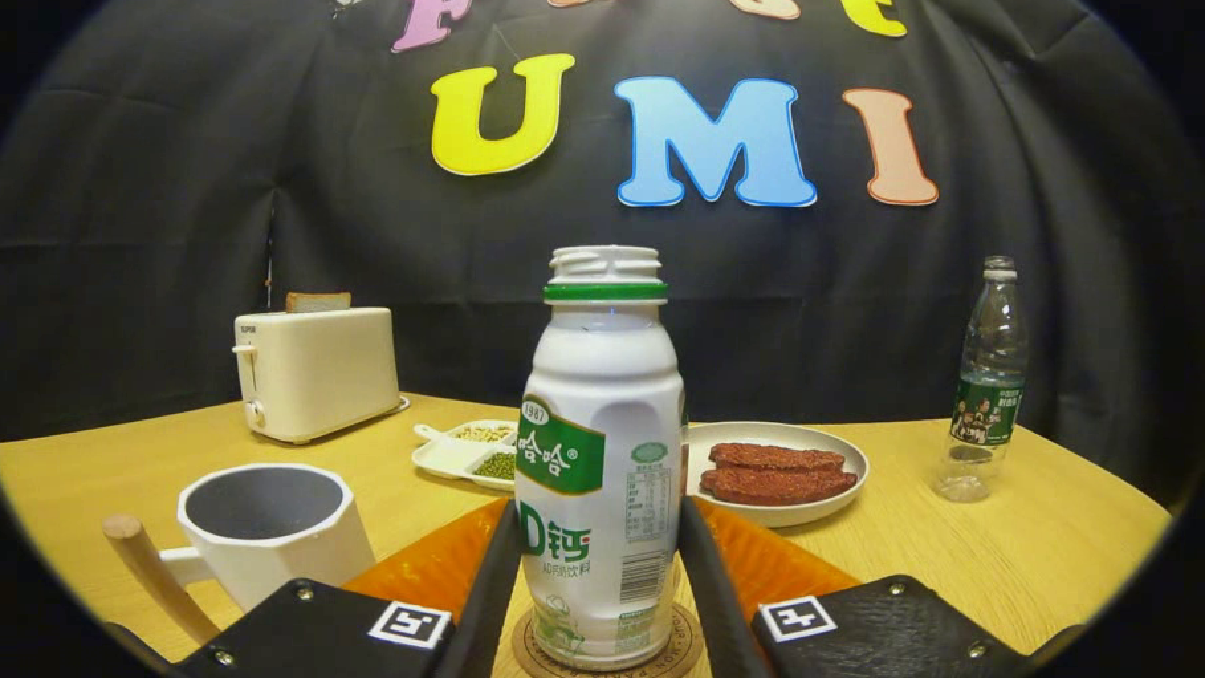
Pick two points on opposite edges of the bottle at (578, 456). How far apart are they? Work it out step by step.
Physical size ~ 4.7 cm
Edges: (516, 454), (681, 461)
Size in pixels = sqrt((681 - 516)**2 + (461 - 454)**2) = 165 px
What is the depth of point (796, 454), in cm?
32.6
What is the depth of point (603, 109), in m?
0.75
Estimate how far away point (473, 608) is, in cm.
7.7
